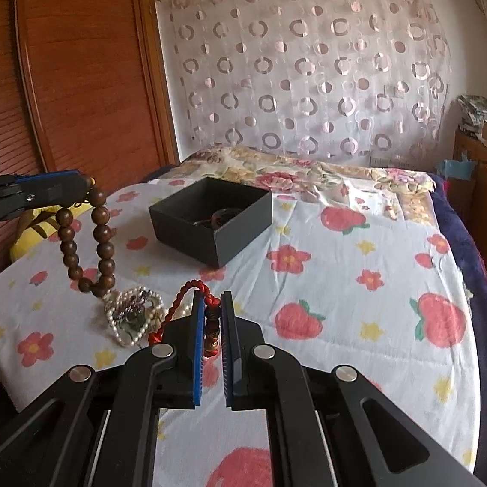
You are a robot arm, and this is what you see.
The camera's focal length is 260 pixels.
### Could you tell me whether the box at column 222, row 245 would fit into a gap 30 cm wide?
Yes

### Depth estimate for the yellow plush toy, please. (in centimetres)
The depth is 68.5 cm.

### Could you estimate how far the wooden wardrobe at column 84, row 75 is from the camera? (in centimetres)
Depth: 86.8 cm.

